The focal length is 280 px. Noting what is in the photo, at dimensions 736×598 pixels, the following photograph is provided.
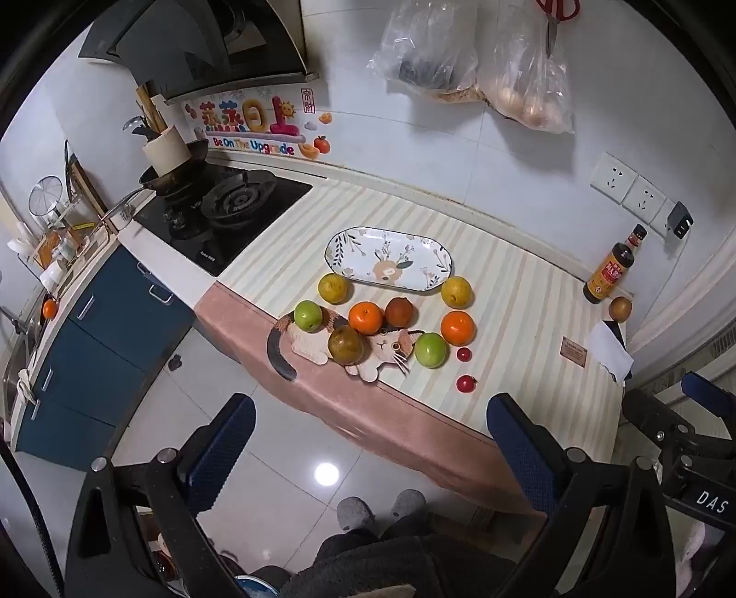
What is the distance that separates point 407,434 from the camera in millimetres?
443

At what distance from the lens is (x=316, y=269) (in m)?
0.629

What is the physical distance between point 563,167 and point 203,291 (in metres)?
0.877

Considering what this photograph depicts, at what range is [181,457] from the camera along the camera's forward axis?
66mm

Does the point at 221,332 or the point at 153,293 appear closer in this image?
the point at 221,332

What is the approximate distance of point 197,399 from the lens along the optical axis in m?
1.230

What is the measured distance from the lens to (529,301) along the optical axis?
1.878 ft

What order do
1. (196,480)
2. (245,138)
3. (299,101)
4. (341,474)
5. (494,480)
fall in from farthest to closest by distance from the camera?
(341,474) > (245,138) > (299,101) > (494,480) > (196,480)

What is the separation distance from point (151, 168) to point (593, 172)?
1432 millimetres

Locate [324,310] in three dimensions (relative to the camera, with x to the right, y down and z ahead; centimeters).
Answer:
(-9.4, -0.4, 57.1)

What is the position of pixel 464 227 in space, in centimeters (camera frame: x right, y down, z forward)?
(24.8, -22.2, 69.2)

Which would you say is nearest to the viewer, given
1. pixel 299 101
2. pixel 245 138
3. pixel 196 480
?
pixel 196 480

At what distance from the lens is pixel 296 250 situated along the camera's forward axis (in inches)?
26.03

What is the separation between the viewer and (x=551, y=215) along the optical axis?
1.785ft

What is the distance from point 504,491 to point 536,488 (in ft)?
1.454

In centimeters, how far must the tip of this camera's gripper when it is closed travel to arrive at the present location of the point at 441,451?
37.4

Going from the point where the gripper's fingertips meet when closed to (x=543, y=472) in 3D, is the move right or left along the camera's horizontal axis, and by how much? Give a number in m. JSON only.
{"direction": "right", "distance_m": 0.054}

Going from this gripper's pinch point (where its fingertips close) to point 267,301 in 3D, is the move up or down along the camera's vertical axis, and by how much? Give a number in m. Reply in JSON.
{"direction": "up", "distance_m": 0.059}

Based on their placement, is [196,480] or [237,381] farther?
[237,381]

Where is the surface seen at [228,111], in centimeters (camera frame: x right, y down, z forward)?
(-53.0, -75.1, 75.7)

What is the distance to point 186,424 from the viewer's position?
1158mm

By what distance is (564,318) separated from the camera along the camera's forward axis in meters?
0.546

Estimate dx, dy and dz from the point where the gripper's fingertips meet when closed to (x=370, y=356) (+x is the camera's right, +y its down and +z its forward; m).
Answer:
(0.000, 0.046, 0.388)

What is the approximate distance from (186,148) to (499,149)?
1057mm

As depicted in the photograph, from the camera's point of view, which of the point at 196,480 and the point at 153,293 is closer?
the point at 196,480

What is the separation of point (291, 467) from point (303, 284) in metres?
0.906

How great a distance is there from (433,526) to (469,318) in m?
0.782
